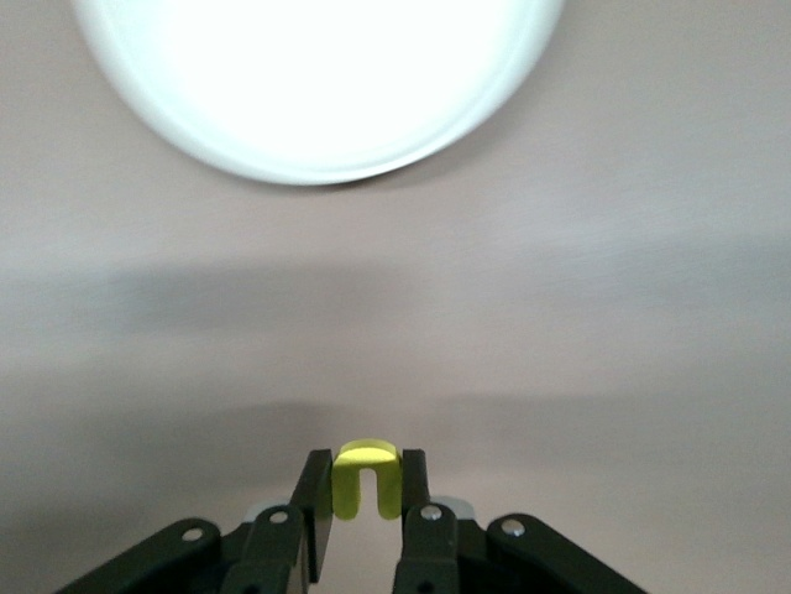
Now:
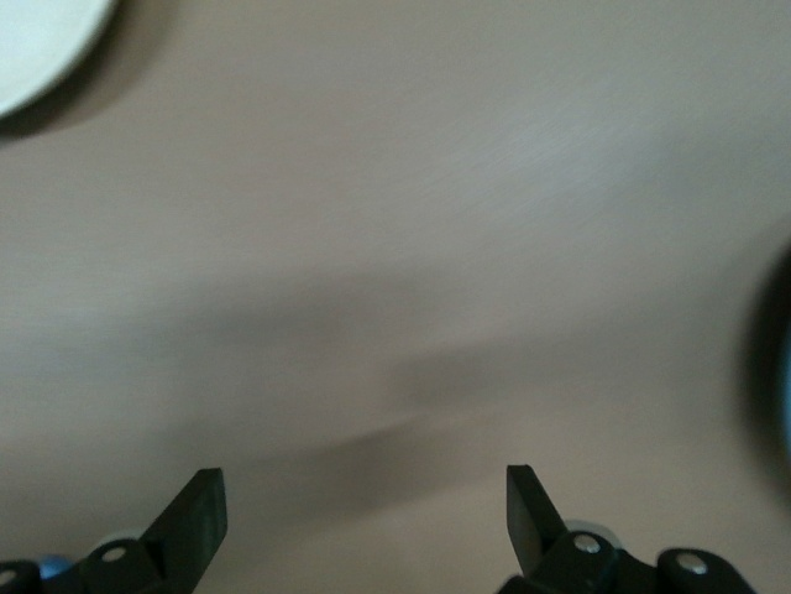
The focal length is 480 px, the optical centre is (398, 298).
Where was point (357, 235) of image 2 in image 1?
[634, 362]
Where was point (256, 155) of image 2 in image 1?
[563, 261]
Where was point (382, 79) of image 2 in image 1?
[701, 225]
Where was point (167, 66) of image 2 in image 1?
[506, 156]
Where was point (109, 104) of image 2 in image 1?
[439, 175]
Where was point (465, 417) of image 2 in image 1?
[682, 559]
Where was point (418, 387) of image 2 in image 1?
[646, 519]
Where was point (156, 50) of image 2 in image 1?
[500, 139]
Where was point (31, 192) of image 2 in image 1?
[338, 235]
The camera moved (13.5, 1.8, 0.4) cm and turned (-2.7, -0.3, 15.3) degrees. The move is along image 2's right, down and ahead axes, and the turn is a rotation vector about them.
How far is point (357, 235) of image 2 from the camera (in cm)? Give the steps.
Match in image 1: (634, 362)
Lens distortion: small
Without the rotation = (634, 362) rotated by (2.7, 0.3, -15.3) degrees = (642, 275)
Parallax in x = 642 - 357 = 285 px
Pixels from centre = 642 - 398 = 244 px
Depth = (focal length · move right - pixels from centre · move ahead) / parallax = (480 · 13.5 - 244 · 0.4) / 285 = (6480 - 97.6) / 285 = 6382.4 / 285 = 22.4 cm
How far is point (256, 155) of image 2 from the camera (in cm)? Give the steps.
Match in image 1: (563, 261)
Lens distortion: small
Without the rotation = (563, 261) rotated by (2.7, 0.3, -15.3) degrees = (548, 195)
Parallax in x = 548 - 256 = 292 px
Pixels from centre = 548 - 398 = 150 px
Depth = (focal length · move right - pixels from centre · move ahead) / parallax = (480 · 13.5 - 150 · 0.4) / 292 = (6480 - 60) / 292 = 6420 / 292 = 22.0 cm
